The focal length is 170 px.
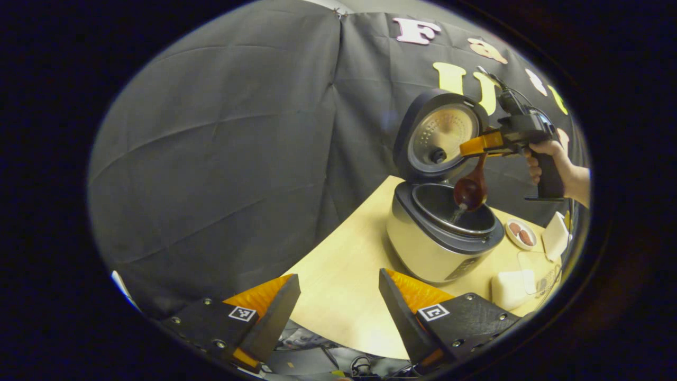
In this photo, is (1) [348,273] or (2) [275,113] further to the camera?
(2) [275,113]

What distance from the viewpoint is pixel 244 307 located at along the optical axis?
0.071 metres

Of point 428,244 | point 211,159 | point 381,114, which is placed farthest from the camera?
point 381,114

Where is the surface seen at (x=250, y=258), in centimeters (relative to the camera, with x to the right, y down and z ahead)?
(-46.4, 37.3, 74.4)

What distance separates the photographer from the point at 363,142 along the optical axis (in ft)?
2.926

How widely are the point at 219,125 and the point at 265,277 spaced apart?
36.99 inches

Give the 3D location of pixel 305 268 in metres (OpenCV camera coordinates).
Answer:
(-0.075, 0.185, 0.342)

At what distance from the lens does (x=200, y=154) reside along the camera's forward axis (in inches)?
17.00

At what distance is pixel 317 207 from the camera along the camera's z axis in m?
1.021

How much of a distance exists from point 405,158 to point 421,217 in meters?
0.158

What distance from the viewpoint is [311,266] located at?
1.147ft

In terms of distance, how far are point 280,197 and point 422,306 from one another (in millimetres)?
797

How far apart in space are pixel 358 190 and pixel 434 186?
65.1 cm

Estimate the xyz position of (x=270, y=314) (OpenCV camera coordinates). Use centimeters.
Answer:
(-4.0, 7.9, 6.9)

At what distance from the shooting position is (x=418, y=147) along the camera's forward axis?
1.147 ft

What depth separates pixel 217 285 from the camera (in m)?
0.598

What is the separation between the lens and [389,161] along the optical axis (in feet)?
2.913

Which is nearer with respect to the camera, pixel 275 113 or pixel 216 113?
pixel 216 113

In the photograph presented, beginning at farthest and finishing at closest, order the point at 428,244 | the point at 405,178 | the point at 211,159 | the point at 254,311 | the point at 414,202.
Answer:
the point at 211,159 → the point at 405,178 → the point at 414,202 → the point at 428,244 → the point at 254,311

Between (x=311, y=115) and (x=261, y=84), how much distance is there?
0.321 metres

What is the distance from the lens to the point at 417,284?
0.339ft

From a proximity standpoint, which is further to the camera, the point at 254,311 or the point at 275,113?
the point at 275,113

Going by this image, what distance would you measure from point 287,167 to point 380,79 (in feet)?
2.411
